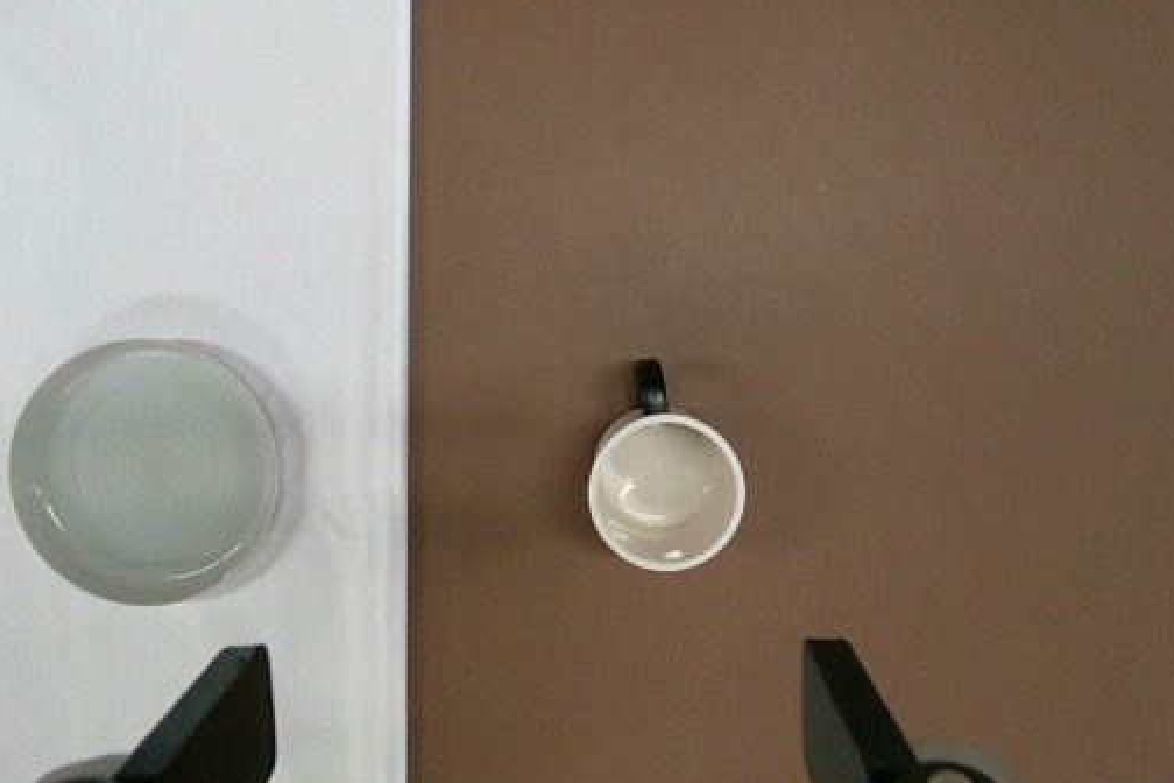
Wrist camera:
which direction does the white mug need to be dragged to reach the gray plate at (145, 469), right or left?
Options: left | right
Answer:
left
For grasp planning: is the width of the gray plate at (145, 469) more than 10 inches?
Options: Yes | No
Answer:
No
